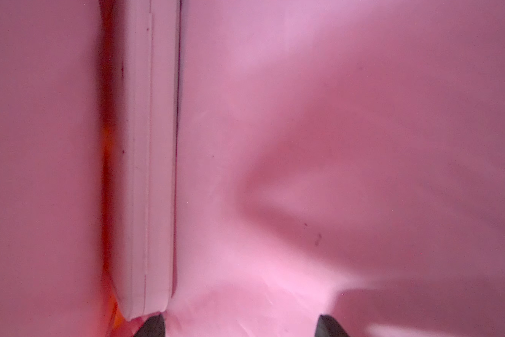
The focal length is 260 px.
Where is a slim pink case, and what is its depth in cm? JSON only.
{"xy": [147, 2], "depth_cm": 12.9}
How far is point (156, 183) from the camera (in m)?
0.151
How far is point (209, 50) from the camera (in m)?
0.123
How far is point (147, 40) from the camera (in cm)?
13.2
